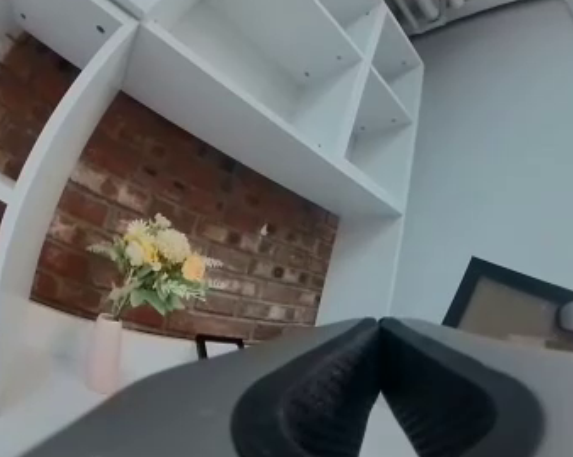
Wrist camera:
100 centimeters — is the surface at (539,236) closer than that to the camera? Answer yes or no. Yes.
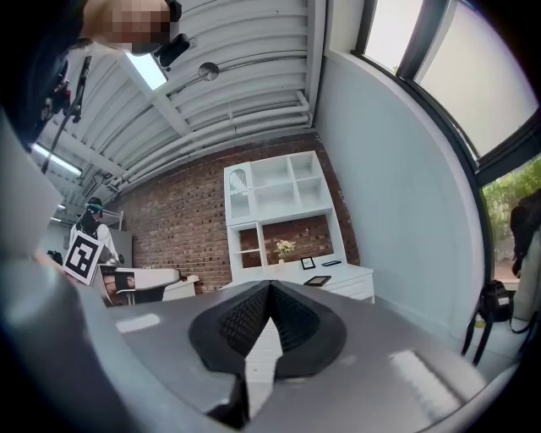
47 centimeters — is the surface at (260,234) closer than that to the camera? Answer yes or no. No.
